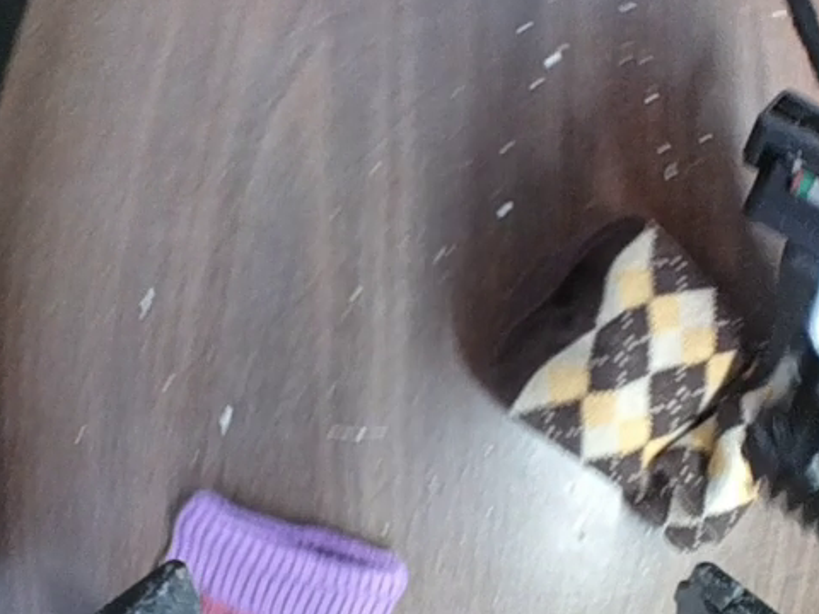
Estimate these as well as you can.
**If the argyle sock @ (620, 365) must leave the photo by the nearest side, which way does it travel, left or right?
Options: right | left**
right

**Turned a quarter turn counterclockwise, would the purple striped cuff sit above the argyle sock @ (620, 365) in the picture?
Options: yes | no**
no

